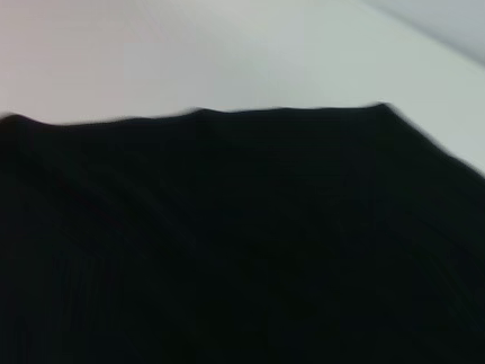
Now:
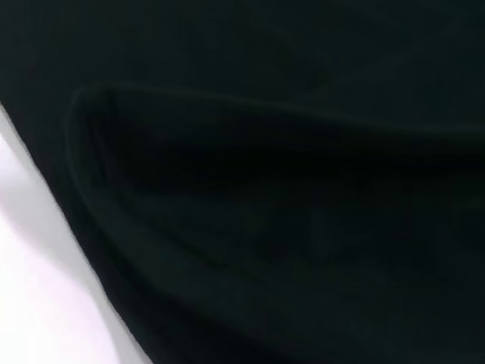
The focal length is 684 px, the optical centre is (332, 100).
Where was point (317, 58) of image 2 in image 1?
[190, 329]
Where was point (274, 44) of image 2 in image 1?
[150, 309]
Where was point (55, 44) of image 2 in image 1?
out of view
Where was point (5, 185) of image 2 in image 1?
out of view
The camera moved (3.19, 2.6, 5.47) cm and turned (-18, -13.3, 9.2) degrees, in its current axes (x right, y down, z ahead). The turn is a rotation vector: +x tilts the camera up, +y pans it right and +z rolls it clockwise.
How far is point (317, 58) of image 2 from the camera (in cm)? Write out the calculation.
Same point in image 1: (190, 329)
Lens distortion: small
Without the rotation = (190, 329) rotated by (18, 13.3, -9.2) degrees = (374, 110)
Disparity in x = 374 - 317 = 57 px
Pixels from centre = 374 - 332 = 42 px
Depth = (focal length * move right - pixels from centre * move ahead) / disparity = (684 * 3.19 - 42 * 5.47) / 57 = (2181.96 - 229.74) / 57 = 1952.22 / 57 = 34.2 cm
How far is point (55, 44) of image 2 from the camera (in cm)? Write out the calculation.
Same point in image 1: out of view, so can't triangulate
Depth ≈ 33.8 cm
